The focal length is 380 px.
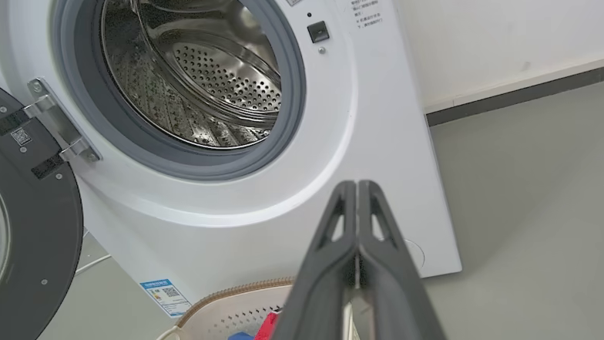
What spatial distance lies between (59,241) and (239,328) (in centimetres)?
31.3

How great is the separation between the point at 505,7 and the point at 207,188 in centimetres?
86.1

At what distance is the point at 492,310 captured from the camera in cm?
59.4

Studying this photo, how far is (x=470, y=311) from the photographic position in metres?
0.612

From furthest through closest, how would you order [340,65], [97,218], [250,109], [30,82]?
[250,109], [97,218], [30,82], [340,65]

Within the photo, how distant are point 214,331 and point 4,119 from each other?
1.450 feet

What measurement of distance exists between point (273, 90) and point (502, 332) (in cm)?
69.5

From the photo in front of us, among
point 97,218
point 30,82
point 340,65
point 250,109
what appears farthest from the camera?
point 250,109

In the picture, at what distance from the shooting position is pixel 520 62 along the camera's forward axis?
988 mm

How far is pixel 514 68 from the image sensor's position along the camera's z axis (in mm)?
1000

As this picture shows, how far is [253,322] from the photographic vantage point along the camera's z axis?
26.52 inches

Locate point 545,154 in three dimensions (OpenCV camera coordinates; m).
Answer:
(0.576, -0.037, 0.835)

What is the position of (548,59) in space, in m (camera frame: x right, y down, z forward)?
(0.675, -0.306, 0.968)

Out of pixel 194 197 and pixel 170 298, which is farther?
pixel 170 298

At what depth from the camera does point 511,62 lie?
993 millimetres

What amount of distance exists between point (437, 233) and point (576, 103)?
686 millimetres

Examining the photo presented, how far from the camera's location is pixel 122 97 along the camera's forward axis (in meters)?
0.645

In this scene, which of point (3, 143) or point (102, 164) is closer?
point (3, 143)

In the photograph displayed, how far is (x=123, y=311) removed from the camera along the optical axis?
0.999m

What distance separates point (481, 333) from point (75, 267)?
643mm

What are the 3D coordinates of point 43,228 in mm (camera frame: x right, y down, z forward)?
(-369, 84, 586)

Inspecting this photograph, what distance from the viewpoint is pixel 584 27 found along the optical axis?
906 mm

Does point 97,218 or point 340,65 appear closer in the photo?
point 340,65
